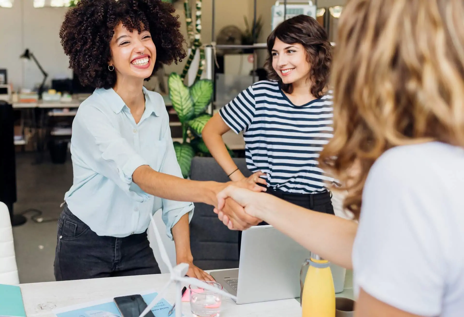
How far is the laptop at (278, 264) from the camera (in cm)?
137.6
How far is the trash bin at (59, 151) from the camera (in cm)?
484.8
